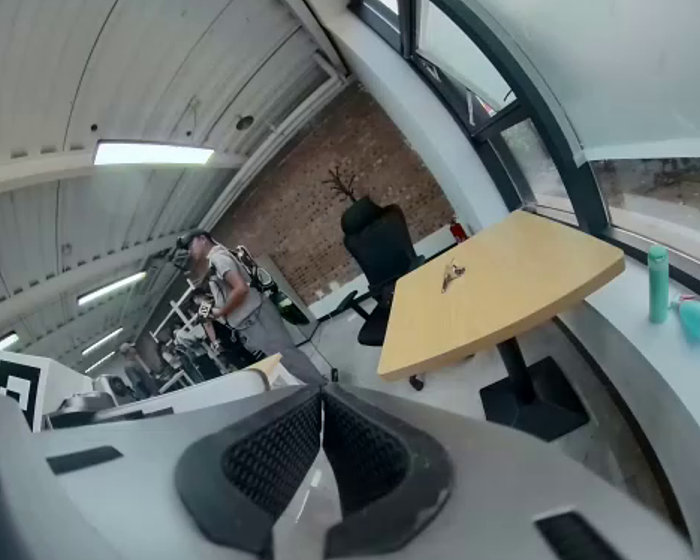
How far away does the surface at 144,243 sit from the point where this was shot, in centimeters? approximately 285.8 cm
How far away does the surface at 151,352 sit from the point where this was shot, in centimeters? approximately 398.2 cm
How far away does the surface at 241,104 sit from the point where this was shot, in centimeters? approximately 201.1 cm
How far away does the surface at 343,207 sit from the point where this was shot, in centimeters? approximately 308.0 cm
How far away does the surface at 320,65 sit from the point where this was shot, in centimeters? approximately 203.2 cm
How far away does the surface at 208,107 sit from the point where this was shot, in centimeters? approximately 170.3 cm
